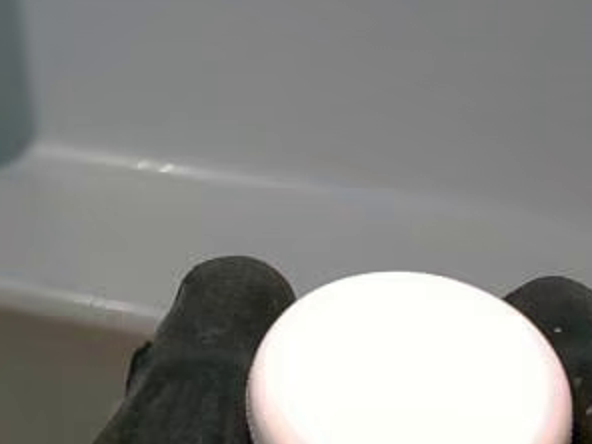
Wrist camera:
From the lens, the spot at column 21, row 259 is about 8 inches away.
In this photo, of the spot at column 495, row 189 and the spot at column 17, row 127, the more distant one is the spot at column 17, row 127.
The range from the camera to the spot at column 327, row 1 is 8 inches.
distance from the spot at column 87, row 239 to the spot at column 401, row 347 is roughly 6 inches
